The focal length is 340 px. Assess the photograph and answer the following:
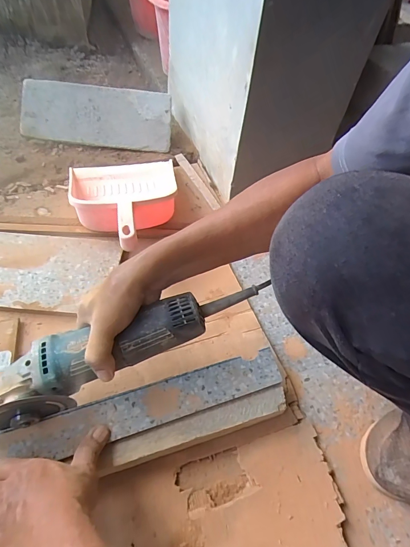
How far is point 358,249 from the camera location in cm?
20.3

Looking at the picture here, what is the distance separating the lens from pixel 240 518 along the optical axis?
0.396m

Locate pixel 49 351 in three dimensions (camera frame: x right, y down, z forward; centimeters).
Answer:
(-17.5, 8.7, 38.4)

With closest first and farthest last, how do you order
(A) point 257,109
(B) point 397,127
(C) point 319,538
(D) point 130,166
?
1. (B) point 397,127
2. (C) point 319,538
3. (A) point 257,109
4. (D) point 130,166

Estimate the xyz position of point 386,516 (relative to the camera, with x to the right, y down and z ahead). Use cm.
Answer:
(21.8, 29.0, 41.5)

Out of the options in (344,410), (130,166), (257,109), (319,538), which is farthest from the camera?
(130,166)

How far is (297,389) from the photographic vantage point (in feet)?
1.637

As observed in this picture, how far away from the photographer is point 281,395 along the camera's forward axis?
1.468 ft

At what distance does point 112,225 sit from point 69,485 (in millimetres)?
426

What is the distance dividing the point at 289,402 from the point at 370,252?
34.3 centimetres

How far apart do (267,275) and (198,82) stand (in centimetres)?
42.4

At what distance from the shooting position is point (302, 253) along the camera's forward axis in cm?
22.7

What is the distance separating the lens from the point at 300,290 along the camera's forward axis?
0.234 m

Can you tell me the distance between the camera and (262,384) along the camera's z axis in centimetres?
44.5

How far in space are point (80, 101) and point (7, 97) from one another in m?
0.275

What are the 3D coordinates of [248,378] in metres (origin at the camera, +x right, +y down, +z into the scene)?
(0.056, 0.136, 0.446)

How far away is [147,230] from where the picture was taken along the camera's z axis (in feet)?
2.132

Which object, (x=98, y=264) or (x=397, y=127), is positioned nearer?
(x=397, y=127)

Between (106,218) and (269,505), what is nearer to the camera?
(269,505)

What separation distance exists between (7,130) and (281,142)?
0.651 meters

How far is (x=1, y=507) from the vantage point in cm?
31.0

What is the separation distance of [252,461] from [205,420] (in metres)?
0.083
